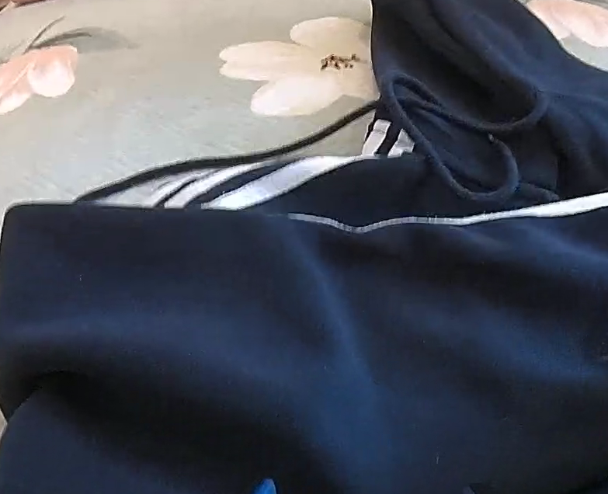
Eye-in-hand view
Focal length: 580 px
* **distance from the spot at pixel x=362, y=97 to the spot at pixel x=175, y=446 (cm):** 31.7
* **farther one between the spot at pixel x=175, y=446 and the spot at pixel x=327, y=116:** spot at pixel x=327, y=116
* **direct distance the spot at pixel x=327, y=116–the spot at pixel x=183, y=57 (cm):** 18.8
* **depth at the spot at pixel x=112, y=21 (cm):** 62.8
* **camera depth of the spot at pixel x=565, y=440 (cm):** 18.3
* **camera-to-spot at pixel x=183, y=57 distance (cm):** 51.5
* **the spot at pixel x=519, y=267 or the spot at pixel x=362, y=97 farther away:** spot at pixel x=362, y=97
